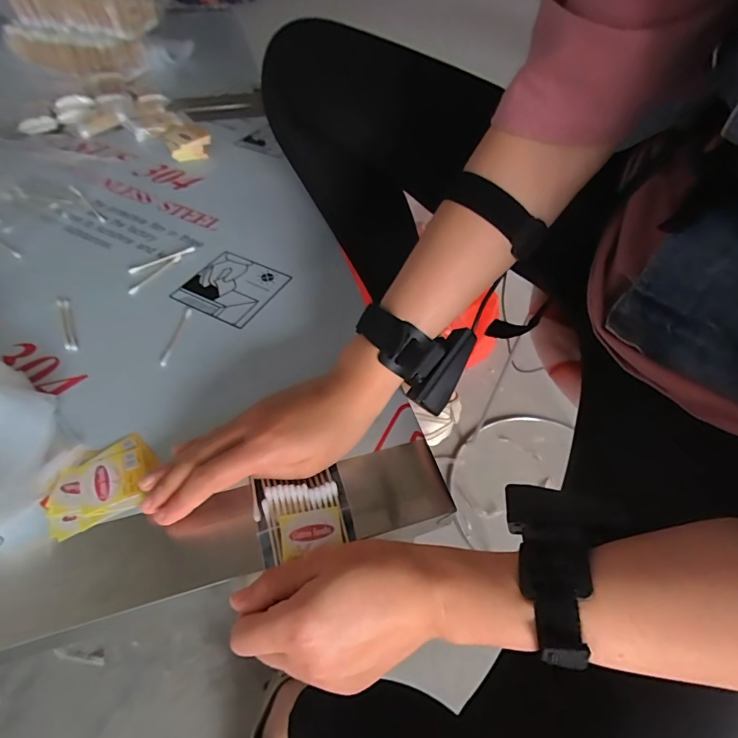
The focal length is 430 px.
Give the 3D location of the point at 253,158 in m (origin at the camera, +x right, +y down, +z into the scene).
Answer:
(-0.174, -0.318, 0.644)

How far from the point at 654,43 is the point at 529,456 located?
717 mm

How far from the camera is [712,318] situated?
300 mm

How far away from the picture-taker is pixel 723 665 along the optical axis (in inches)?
7.50

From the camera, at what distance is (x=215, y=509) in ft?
0.967

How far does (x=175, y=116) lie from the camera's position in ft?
2.258

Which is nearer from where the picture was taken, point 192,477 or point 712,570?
point 712,570

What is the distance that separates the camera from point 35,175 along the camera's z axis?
1.801 ft

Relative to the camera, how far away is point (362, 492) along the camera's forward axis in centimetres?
30.2

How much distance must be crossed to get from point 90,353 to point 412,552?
12.71 inches

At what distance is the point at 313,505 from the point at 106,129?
0.707m

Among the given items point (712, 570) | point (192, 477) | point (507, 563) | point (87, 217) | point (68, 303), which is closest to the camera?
point (712, 570)

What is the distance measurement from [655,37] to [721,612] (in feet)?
0.883

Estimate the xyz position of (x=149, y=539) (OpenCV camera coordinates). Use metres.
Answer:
(-0.144, 0.113, 0.282)

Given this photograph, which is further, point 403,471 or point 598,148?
point 403,471

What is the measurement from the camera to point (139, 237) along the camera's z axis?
495 mm

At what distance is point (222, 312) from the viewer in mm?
416

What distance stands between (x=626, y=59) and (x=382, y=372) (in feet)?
0.709

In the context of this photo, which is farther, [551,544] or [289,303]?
[289,303]

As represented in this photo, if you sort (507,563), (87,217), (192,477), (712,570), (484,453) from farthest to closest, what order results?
(484,453)
(87,217)
(192,477)
(507,563)
(712,570)

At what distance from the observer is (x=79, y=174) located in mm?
561

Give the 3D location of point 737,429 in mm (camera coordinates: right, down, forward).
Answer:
(227, 37, 263)

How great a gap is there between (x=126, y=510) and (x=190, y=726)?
19.00 inches
